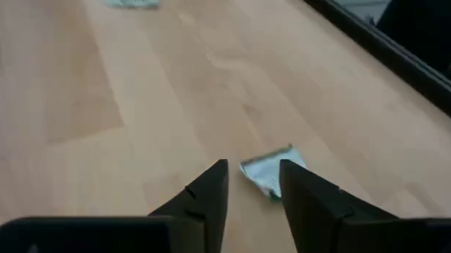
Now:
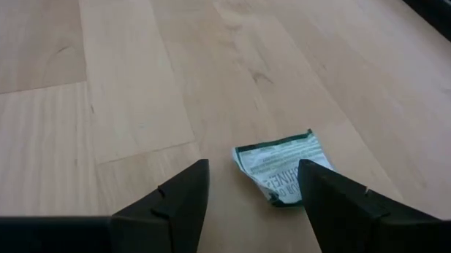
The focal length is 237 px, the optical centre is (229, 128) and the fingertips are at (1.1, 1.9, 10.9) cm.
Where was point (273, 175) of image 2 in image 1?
[269, 178]
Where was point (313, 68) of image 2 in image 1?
[289, 100]
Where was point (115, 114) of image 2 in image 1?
[147, 147]
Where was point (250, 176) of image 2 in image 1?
[253, 180]
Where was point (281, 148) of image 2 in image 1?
[272, 159]
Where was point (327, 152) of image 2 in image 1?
[305, 159]
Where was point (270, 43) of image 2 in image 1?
[254, 82]
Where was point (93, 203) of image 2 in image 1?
[146, 211]
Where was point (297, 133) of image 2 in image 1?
[281, 146]
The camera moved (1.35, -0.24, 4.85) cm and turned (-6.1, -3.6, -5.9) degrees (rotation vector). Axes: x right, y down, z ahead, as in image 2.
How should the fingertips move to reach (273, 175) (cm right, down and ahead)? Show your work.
Match in image 1: (269, 178)
Lens distortion: small
With the camera's turn undone = (269, 178) rotated by (6.1, 3.6, 5.9) degrees = (280, 157)
Parallax in y = 157 - 175 = -18 px
Pixels from centre = 157 - 128 = 29 px
Depth = (focal length * move down - pixels from centre * move ahead) / parallax = (237 * (-0.24) - 29 * 4.85) / (-18) = (-56.88 - 140.65) / (-18) = -197.53 / (-18) = 11.0 cm
Right of the camera = (x - centre x) * depth / focal length = (273 - 229) * 11.0 / 237 = 2.0 cm
Down from the camera = (y - centre y) * depth / focal length = (175 - 128) * 11.0 / 237 = 2.2 cm
From the fingertips = (right, down, depth) - fingertips = (2.0, 2.2, 11.0) - (1.1, 1.9, 10.9) = (0.9, 0.3, 0.1) cm
If I closed now, would that point be between the fingertips? yes
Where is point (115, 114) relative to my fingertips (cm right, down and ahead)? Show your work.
Match in image 1: (147, 147)
Lens distortion: small
With the camera's turn undone = (147, 147) rotated by (6.1, 3.6, 5.9) degrees = (163, 114)
Parallax in x = 163 - 115 = 48 px
Pixels from centre = 163 - 229 = -66 px
Depth = (focal length * move right - pixels from centre * move ahead) / parallax = (237 * 1.35 - (-66) * 4.85) / 48 = (319.95 - (-320.1)) / 48 = 640.05 / 48 = 13.3 cm
Right of the camera = (x - centre x) * depth / focal length = (115 - 229) * 13.3 / 237 = -6.4 cm
Down from the camera = (y - centre y) * depth / focal length = (114 - 128) * 13.3 / 237 = -0.8 cm
From the fingertips = (right, down, depth) - fingertips = (-6.4, -0.8, 13.3) - (1.1, 1.9, 10.9) = (-7.5, -2.7, 2.4) cm
If I closed now, would that point be between the fingertips? no
